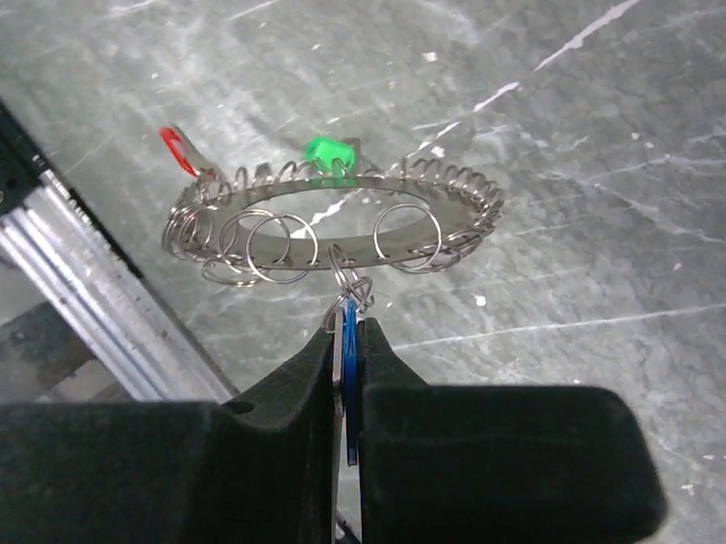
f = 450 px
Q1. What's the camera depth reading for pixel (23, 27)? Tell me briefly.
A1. The distance between the lens and pixel (23, 27) is 32.1cm.

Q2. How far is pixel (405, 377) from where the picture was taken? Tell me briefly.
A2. The image puts pixel (405, 377) at a depth of 9.0cm.

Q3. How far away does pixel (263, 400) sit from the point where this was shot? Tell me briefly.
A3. Pixel (263, 400) sits 7.8cm from the camera.

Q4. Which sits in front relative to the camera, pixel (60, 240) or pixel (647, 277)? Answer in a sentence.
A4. When pixel (60, 240) and pixel (647, 277) are compared by distance to the camera, the closer is pixel (647, 277).

